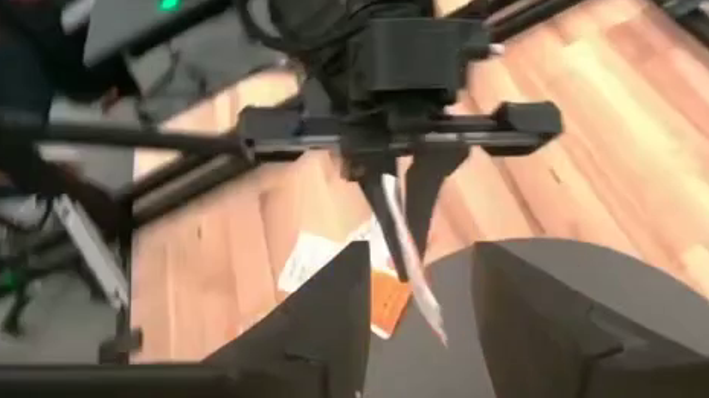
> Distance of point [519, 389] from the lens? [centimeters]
around 8.1 cm
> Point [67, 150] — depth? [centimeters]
around 64.4 cm
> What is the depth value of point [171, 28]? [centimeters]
around 86.3 cm
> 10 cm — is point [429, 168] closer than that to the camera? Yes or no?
no
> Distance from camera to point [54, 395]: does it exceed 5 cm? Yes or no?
no
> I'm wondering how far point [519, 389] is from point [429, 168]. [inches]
around 7.8 in
